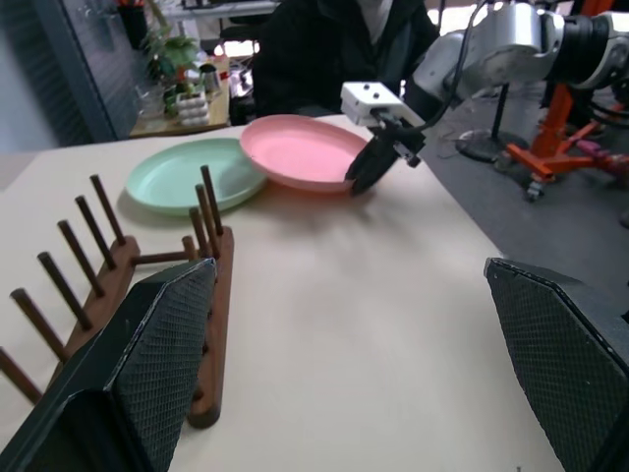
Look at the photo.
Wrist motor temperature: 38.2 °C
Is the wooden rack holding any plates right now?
No, it's empty.
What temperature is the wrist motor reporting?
The wrist motor is reporting 38.2 °C.
Find the depth of the person near column 344, row 40. Answer in a sentence.
Its depth is about 91.0 cm.
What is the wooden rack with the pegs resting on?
The wooden rack is resting on the white table.
Compute the depth of point column 566, row 75 in camera coordinates. Tell me briefly.
About 38.1 cm from the camera.
Check if point column 211, row 435 is closer to camera than point column 526, row 363. (yes/no)
No.
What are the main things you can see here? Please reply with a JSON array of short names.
["pink plate", "green plate", "wooden dish rack", "white table", "robot arm", "person in dark clothing", "potted plant", "black gripper fingers"]
